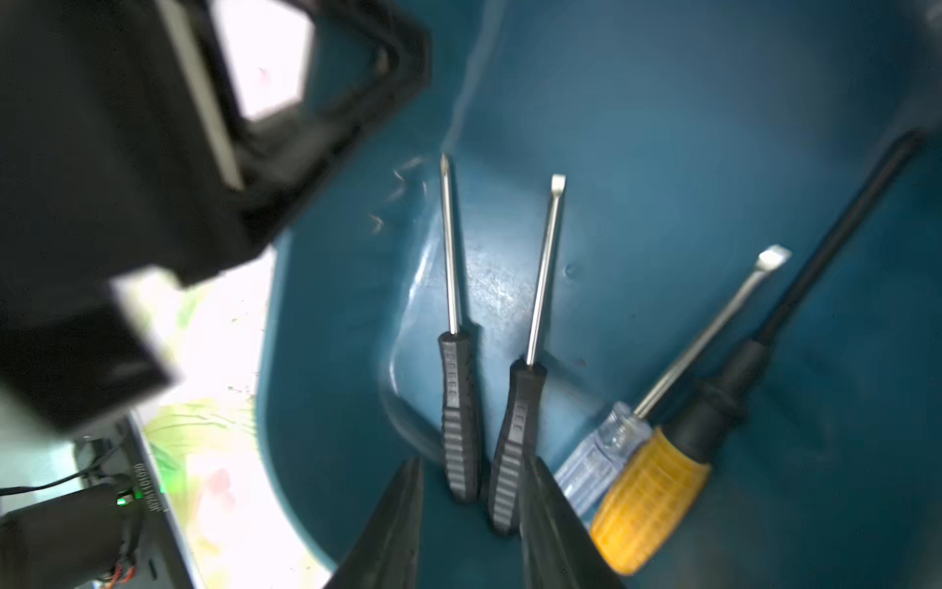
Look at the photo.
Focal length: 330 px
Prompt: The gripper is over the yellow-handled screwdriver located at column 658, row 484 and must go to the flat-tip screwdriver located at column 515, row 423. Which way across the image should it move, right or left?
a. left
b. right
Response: a

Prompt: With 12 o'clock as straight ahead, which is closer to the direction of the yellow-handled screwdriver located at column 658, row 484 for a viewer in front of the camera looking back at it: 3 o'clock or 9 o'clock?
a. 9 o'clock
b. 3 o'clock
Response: a

